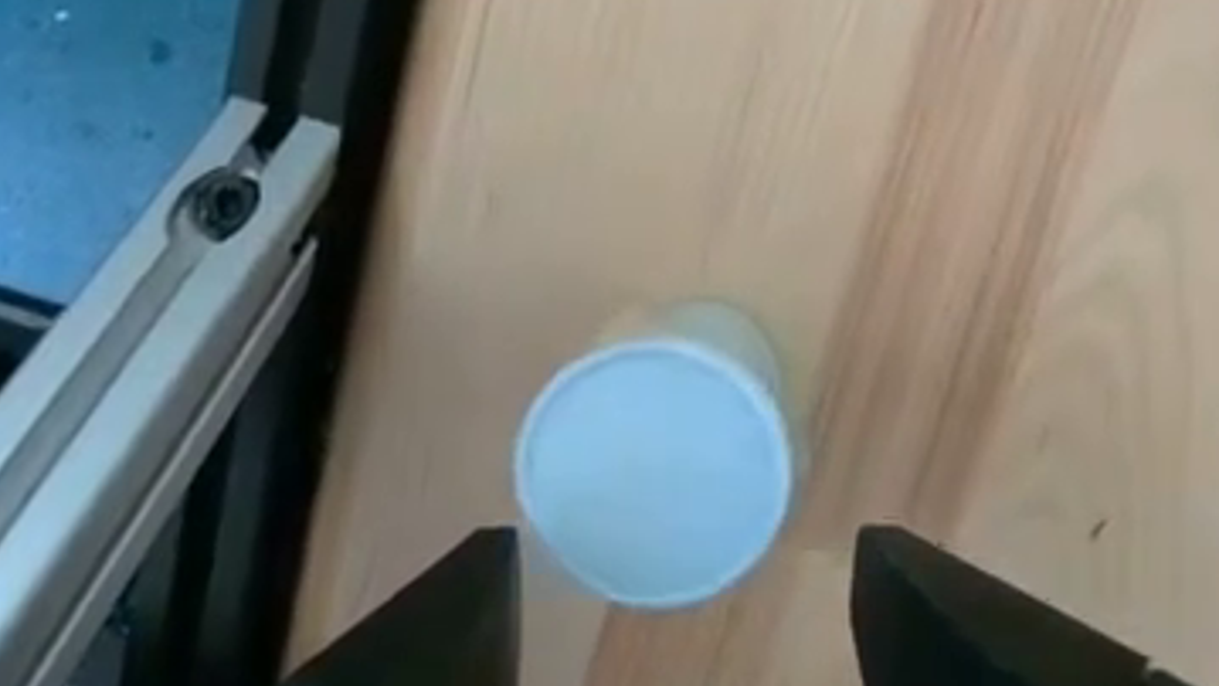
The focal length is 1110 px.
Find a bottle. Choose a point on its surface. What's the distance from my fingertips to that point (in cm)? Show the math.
Where the fingertips would meet: at (707, 590), depth ≈ 10.9 cm
Bottle: at (653, 466), depth ≈ 10.4 cm
Forward = object depth − fingertip depth = 10.4 − 10.9 = -0.5 cm
Right of the fingertips ≈ -0.6 cm
Down from the fingertips ≈ -1.2 cm
Distance = √(forward² + right² + down²) = √((-0.5)² + (-0.6)² + (-1.2)²) = 1.4 cm
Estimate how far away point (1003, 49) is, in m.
0.149
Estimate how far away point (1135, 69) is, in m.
0.146
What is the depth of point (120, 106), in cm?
105.0
